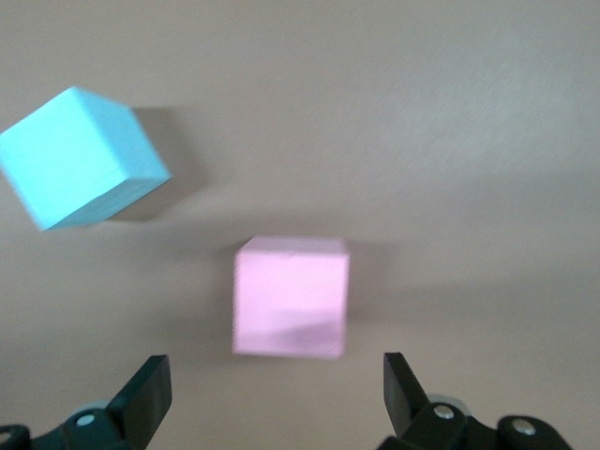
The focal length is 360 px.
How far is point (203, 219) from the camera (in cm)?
26.2
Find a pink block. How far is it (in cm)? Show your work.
Position in the image: (291, 278)
Edges: (235, 294), (345, 299)
Size in the image = √((345 − 235)² + (299 − 294)²) = 110 px
Actual size ≈ 6.3 cm
Depth = focal length × actual size ÷ size in the image = 360 × 6.3 ÷ 110 = 20.6 cm
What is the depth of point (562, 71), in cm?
23.6
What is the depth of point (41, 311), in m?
0.278
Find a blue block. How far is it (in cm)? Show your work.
Position in the image: (80, 159)
Edges: (19, 195), (138, 122)
Size in the image = √((138 − 19)² + (195 − 122)²) = 140 px
Actual size ≈ 8.4 cm
Depth = focal length × actual size ÷ size in the image = 360 × 8.4 ÷ 140 = 21.6 cm
